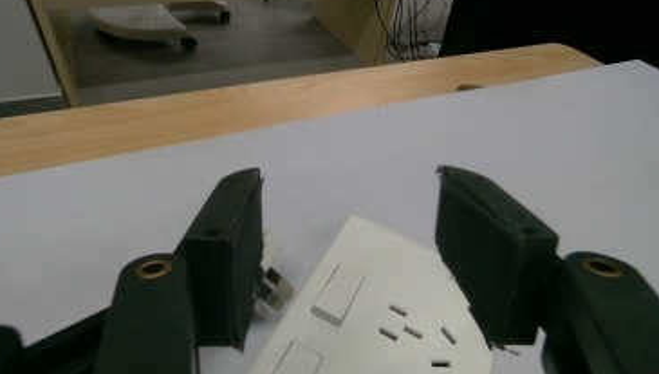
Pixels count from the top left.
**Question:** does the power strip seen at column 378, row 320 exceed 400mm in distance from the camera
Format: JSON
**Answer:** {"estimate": false}

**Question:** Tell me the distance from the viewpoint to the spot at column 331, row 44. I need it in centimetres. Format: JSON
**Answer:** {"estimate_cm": 186}

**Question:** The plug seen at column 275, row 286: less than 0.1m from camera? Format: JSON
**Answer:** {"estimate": false}

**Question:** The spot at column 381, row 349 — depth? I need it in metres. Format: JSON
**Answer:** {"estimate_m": 0.16}

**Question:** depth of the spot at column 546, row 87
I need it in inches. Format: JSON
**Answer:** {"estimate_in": 16}

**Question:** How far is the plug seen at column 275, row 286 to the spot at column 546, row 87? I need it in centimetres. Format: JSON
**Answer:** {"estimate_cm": 37}

